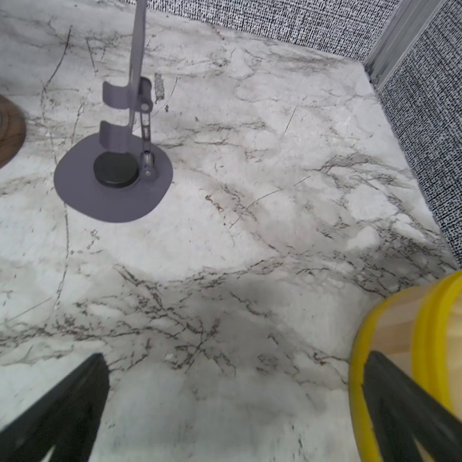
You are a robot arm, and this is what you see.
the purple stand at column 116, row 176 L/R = left
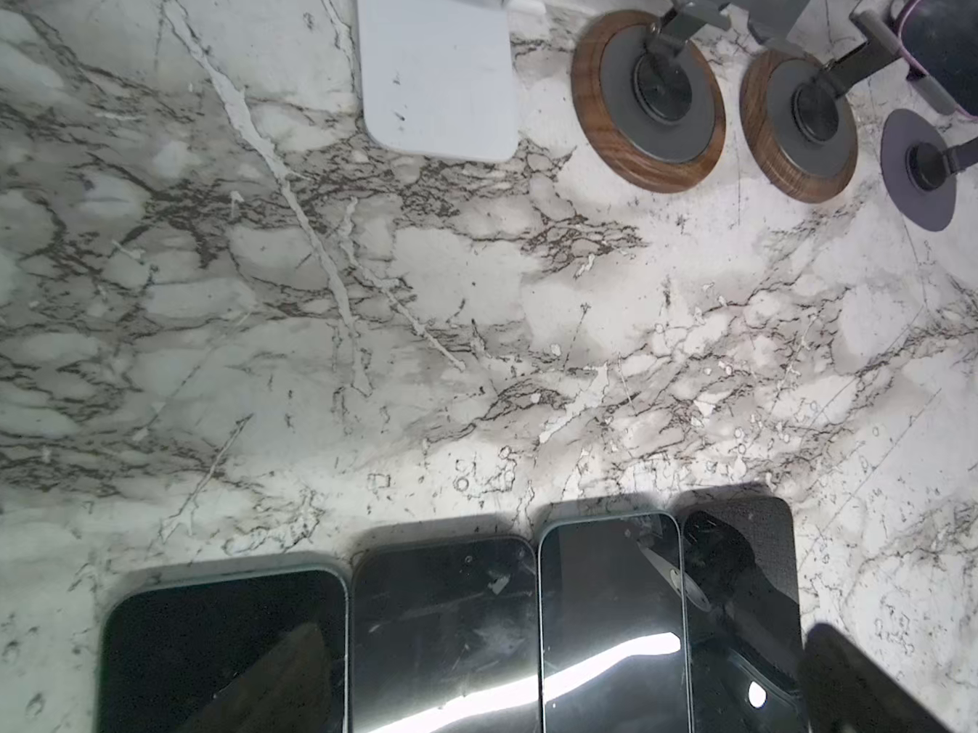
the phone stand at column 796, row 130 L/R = right
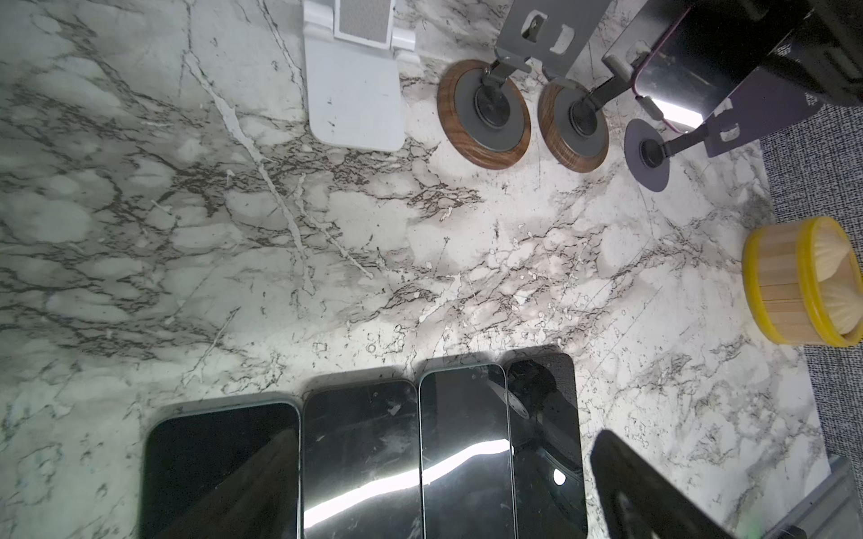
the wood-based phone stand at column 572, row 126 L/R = right
